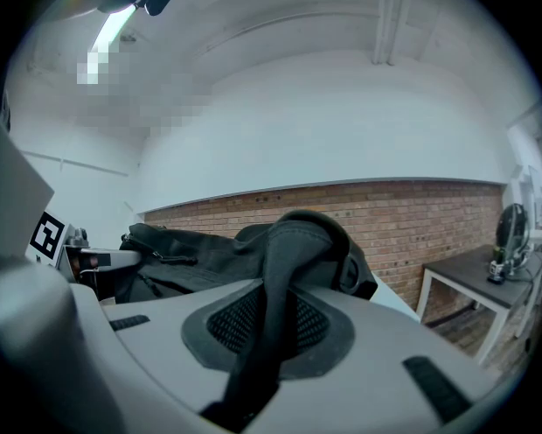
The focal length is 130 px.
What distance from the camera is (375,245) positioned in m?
0.81

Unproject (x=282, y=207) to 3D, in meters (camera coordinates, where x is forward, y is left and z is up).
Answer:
(1.039, -0.094, 0.073)

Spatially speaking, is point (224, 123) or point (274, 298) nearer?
point (274, 298)

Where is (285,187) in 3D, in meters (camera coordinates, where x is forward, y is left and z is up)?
(0.935, -0.104, 0.212)

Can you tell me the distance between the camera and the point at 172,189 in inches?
51.83

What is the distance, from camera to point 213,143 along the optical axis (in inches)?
44.70

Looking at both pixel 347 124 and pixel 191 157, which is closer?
pixel 347 124

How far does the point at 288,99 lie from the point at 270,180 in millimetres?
770

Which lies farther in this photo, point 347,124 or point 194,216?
point 194,216

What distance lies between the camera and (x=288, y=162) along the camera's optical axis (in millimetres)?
915

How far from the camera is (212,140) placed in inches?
44.94

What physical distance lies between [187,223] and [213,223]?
415 mm

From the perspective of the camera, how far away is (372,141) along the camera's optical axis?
0.72 m

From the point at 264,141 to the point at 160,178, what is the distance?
150.1cm

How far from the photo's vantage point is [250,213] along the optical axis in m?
1.13

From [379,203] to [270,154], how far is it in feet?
2.96

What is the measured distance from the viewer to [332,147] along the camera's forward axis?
81.7 cm

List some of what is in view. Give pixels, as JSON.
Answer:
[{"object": "padded shoulder strap", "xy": [287, 267]}]
